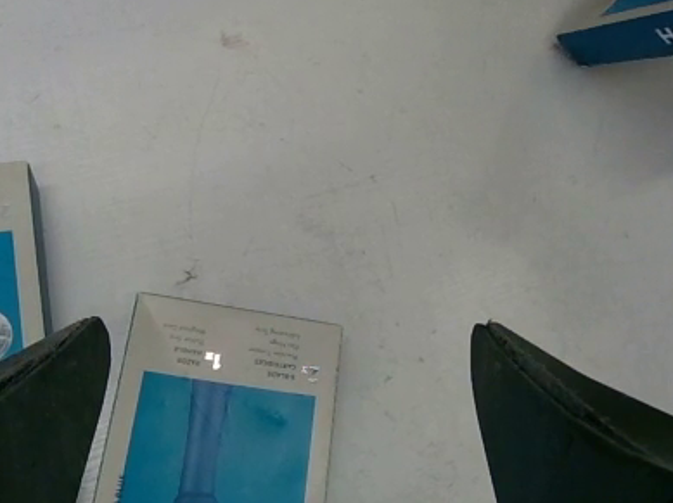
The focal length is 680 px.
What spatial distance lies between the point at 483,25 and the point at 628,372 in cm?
27.2

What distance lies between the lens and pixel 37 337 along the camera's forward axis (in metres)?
0.332

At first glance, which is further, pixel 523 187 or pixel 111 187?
pixel 523 187

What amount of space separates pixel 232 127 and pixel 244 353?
0.517 feet

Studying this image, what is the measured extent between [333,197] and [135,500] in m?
0.214

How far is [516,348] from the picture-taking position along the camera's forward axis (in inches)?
4.87

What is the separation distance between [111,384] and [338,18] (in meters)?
0.296

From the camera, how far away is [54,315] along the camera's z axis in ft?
1.211

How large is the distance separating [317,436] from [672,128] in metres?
0.373

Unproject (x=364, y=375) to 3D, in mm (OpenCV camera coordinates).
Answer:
(16, 73, 399)

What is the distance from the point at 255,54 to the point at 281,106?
0.043m

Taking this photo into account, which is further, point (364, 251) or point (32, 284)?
point (364, 251)

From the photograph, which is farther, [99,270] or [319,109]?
[319,109]

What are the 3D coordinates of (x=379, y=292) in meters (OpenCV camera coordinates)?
(0.026, 0.026, 0.421)

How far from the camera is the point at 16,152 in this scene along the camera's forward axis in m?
0.396

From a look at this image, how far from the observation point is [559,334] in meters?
0.440

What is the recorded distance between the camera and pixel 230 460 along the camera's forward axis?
334 mm

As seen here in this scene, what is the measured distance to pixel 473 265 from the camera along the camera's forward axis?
44.3cm

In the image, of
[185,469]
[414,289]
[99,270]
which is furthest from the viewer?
[414,289]

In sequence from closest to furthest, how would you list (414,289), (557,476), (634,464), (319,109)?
(634,464)
(557,476)
(414,289)
(319,109)

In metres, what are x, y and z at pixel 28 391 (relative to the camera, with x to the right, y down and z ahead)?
(-0.049, 0.022, 0.107)

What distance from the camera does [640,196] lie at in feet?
1.628

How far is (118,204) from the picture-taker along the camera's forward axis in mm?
400
